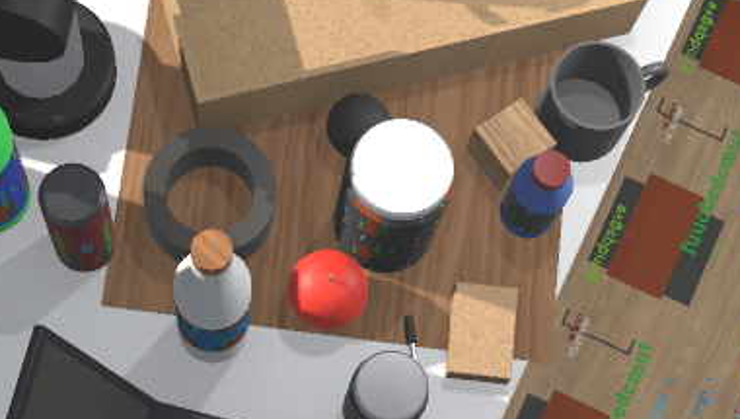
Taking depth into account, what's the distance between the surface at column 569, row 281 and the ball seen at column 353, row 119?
Straight line: 0.92 metres.

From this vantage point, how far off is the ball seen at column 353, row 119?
I'd estimate 1.38 metres.

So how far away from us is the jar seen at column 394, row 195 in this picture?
Close to 1.25 metres.

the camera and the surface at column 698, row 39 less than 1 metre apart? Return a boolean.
False

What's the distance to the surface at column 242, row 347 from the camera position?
The camera is 1.36 metres from the surface at column 242, row 347.

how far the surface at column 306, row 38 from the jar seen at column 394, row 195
About 0.26 metres.

